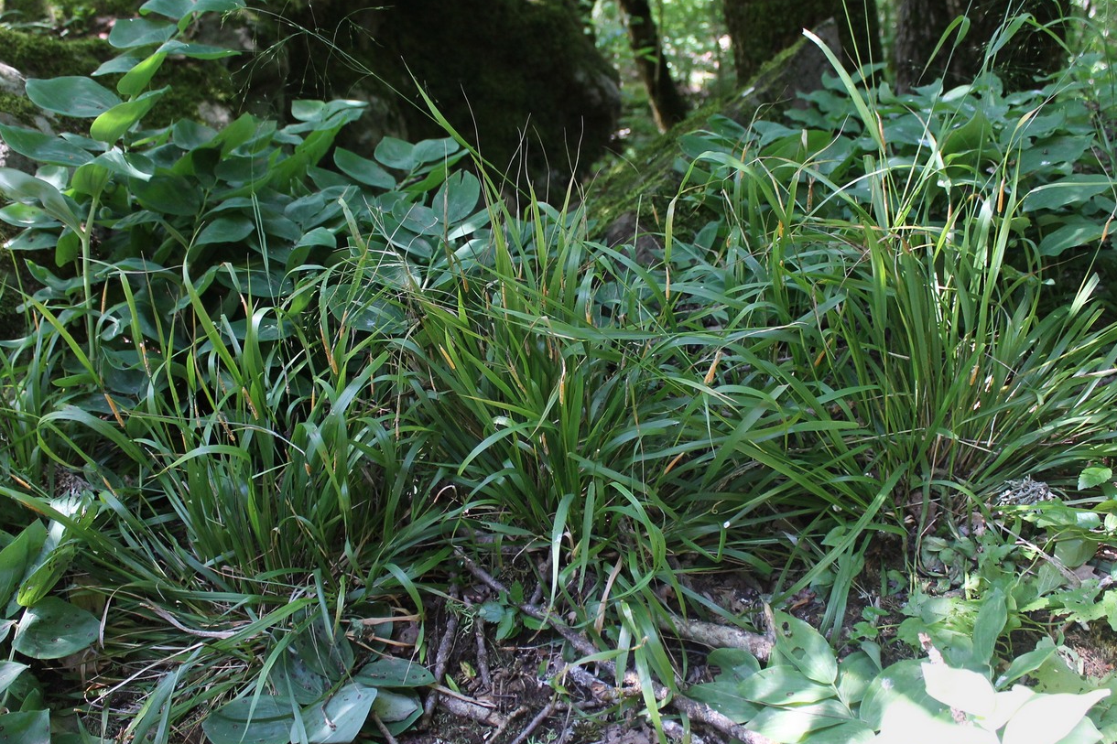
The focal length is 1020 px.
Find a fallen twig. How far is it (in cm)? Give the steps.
Pixel: (442, 654)
Edge pixels: (426, 721), (458, 586)
Size in pixels = sqrt((458 - 426)^2 + (721 - 586)^2) = 139 px
Physical size: about 14.9 cm
Distance from the camera = focal length * physical size / size in pixels = 1020 * 14.9 / 139 = 109.3 cm
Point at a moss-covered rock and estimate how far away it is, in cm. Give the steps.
Pixel: (655, 163)
Edge pixels: (596, 234), (834, 35)
Size in pixels = sqrt((834 - 596)^2 + (234 - 35)^2) = 310 px
Physical size: about 55.9 cm
Distance from the camera = focal length * physical size / size in pixels = 1020 * 55.9 / 310 = 183.9 cm
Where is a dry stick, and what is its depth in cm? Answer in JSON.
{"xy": [677, 698], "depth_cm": 99.2}
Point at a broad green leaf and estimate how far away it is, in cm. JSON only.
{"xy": [1043, 725], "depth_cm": 75.9}
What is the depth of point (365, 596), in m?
1.095
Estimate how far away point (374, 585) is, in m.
1.097
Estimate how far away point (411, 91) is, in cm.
232.4
